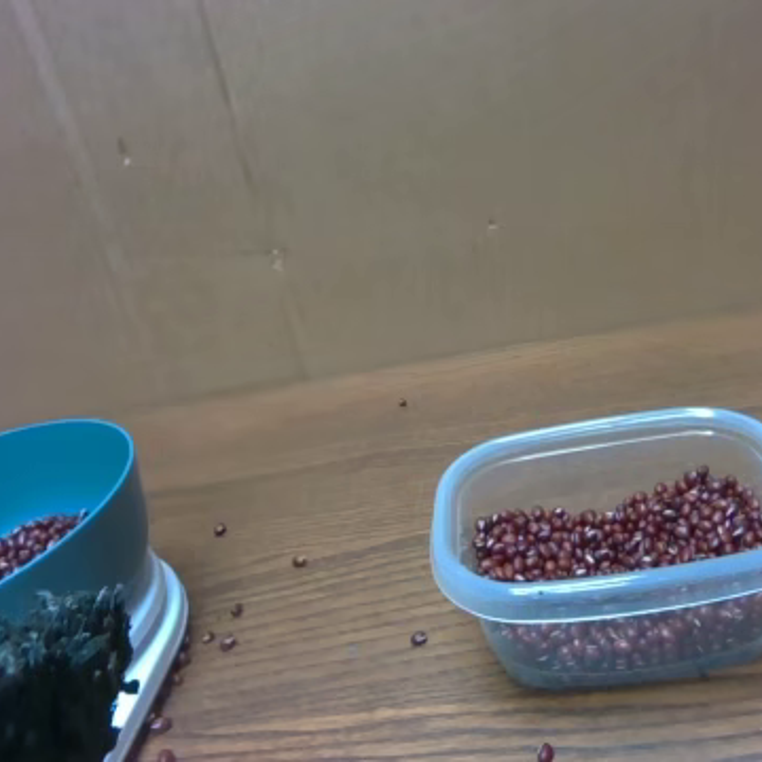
**Say how far the tool tip is from the bowl at pixel (699, 610). Give it in cm.**
19.6 cm.

